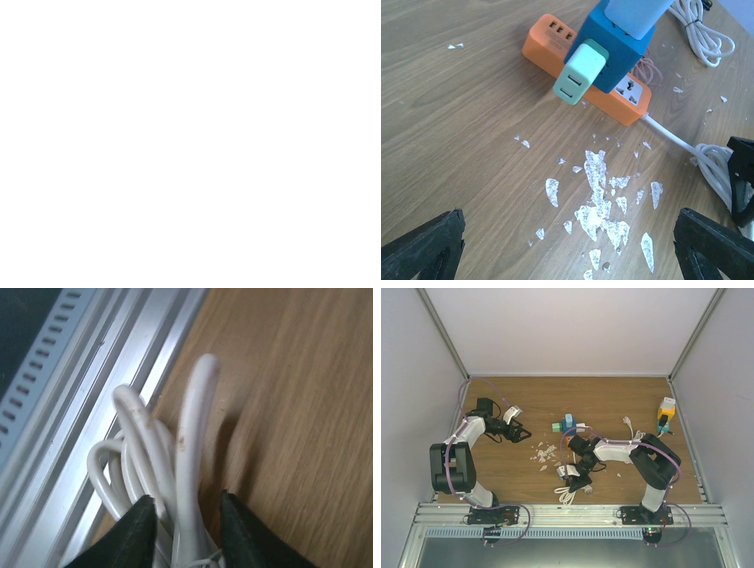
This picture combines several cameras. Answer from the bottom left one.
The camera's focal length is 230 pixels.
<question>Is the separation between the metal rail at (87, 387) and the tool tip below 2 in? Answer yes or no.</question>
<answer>no</answer>
